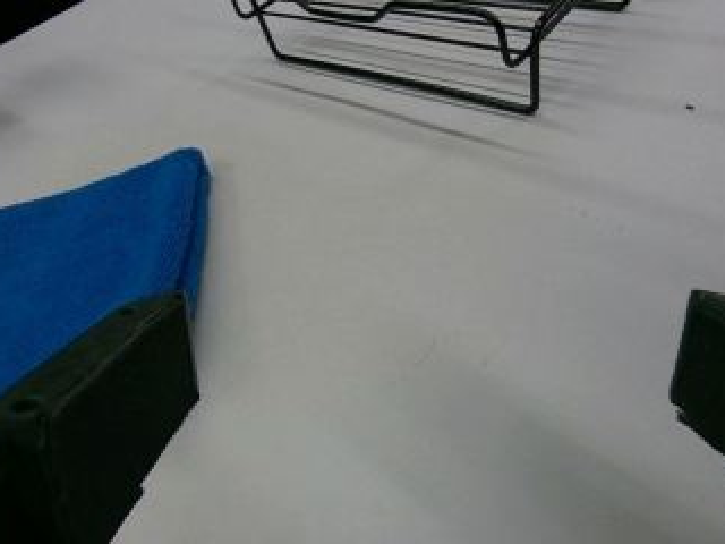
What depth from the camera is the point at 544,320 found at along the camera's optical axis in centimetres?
16.2

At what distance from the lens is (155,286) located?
203mm

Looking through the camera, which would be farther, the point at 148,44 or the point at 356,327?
the point at 148,44

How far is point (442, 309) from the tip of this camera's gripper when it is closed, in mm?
67

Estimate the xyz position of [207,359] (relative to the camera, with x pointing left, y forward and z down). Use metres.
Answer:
(0.059, 0.191, 0.033)

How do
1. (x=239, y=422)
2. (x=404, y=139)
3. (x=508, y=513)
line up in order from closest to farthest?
(x=508, y=513), (x=239, y=422), (x=404, y=139)

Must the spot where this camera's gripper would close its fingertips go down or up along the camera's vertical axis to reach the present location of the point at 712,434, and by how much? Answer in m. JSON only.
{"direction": "down", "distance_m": 0.021}

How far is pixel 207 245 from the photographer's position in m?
0.23

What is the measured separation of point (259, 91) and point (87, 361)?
11.18 inches

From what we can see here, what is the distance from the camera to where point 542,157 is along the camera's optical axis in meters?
0.21

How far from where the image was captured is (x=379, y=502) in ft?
0.46

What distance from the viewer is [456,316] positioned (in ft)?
0.57

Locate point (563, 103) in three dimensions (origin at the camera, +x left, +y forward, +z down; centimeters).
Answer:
(-9.7, 23.4, -8.2)

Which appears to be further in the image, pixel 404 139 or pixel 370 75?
pixel 370 75

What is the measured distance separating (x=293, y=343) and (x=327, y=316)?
0.02m

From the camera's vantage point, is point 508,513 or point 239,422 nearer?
point 508,513

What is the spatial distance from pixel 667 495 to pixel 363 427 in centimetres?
8.5

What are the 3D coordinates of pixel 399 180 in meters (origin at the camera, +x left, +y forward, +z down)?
(-0.018, 0.228, -0.043)

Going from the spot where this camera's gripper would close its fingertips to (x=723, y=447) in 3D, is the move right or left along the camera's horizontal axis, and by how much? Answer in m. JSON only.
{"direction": "right", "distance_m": 0.044}

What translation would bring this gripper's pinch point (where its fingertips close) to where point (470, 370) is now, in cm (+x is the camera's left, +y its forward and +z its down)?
(-2.1, 4.6, 2.6)

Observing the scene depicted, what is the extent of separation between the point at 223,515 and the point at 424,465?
0.06 meters

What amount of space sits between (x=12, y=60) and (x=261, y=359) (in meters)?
0.50

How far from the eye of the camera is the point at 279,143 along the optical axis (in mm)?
276

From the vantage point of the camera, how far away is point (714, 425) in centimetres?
7.8

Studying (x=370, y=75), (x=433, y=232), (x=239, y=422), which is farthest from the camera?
(x=370, y=75)

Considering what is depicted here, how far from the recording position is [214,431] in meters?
0.17

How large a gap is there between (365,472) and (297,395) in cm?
3.7
